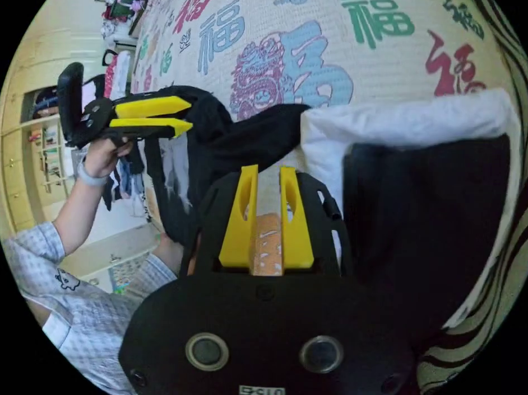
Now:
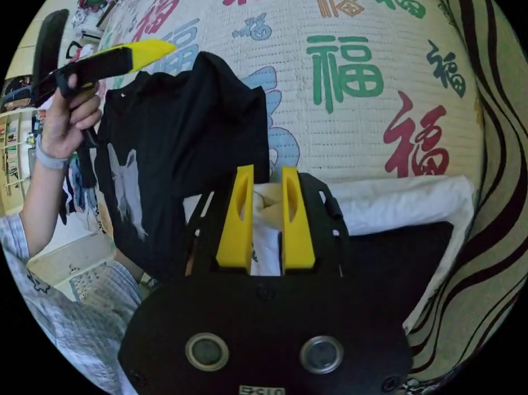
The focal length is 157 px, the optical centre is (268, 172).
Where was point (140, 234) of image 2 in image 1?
[185, 207]
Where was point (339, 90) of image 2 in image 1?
[377, 31]
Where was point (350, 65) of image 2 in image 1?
[381, 13]
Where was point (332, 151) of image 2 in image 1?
[383, 81]
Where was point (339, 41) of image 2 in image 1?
out of view
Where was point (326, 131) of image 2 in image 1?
[374, 64]
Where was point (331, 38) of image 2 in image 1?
out of view
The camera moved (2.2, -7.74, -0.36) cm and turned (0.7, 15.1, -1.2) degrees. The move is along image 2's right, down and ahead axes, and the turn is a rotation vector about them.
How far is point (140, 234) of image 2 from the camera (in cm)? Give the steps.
In image 1: (185, 207)
Lens distortion: too large to triangulate
Estimated depth ≈ 32.7 cm
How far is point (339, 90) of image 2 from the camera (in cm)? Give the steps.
In image 1: (377, 31)
Lens distortion: too large to triangulate
Estimated depth ≈ 15.7 cm
